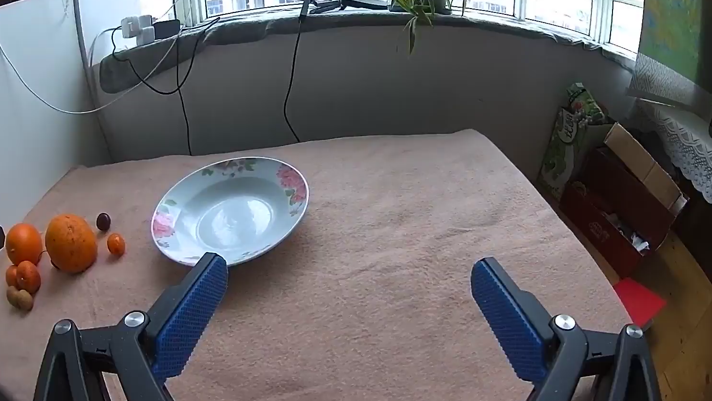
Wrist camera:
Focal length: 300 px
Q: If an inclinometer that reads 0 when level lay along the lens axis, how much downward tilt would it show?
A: approximately 38 deg
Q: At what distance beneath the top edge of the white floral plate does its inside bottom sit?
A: approximately 0.027 m
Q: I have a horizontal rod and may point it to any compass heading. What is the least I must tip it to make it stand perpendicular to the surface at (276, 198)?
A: approximately 61 deg
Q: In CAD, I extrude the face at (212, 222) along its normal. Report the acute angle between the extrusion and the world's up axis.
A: approximately 3 deg
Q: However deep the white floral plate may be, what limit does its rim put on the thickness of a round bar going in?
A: approximately 0.164 m
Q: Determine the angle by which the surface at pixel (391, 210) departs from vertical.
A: approximately 90 deg
